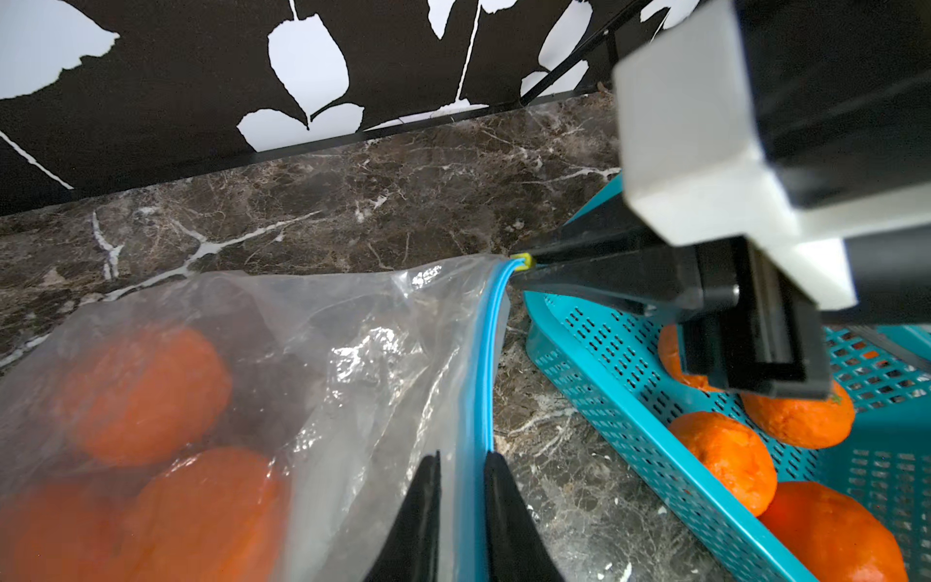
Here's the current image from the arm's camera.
Query: Horizontally speaking, is the orange seen at 725,445 right of the tool tip? Answer yes or no.
Result: Yes.
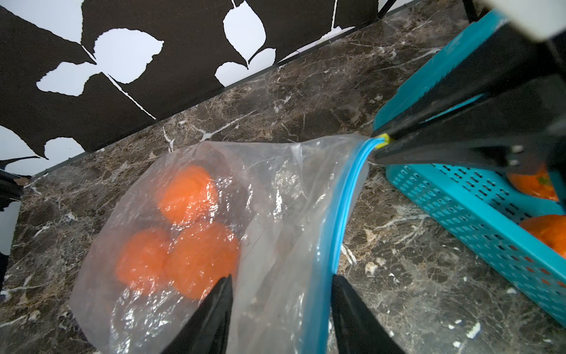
Query: Horizontally speaking, is the orange seen at 203,258 right of the tool tip? Answer yes or no.
Result: No.
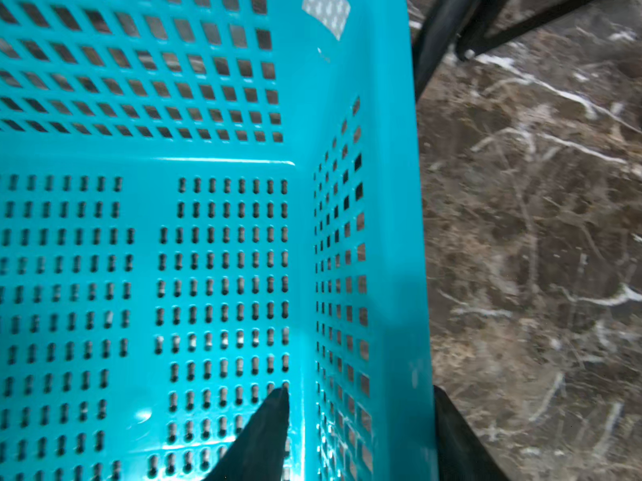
Query: Horizontally speaking, is the turquoise perforated basket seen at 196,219 right of the tool tip? Answer yes or no.
Result: No.
